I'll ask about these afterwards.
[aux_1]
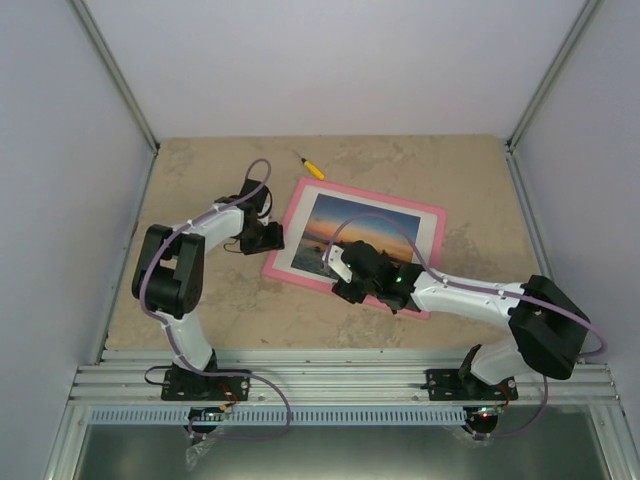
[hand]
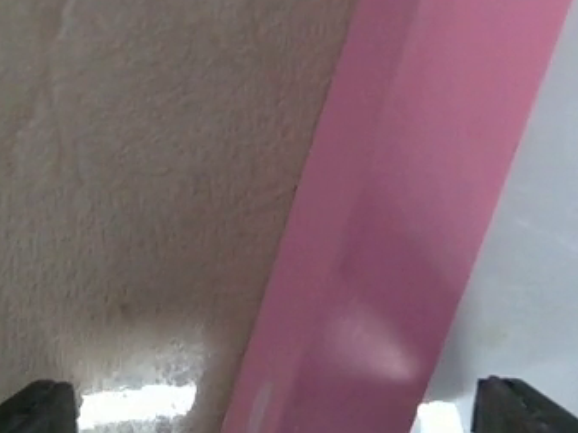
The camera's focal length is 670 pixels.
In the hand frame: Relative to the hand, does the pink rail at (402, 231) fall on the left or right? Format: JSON {"result": "right"}
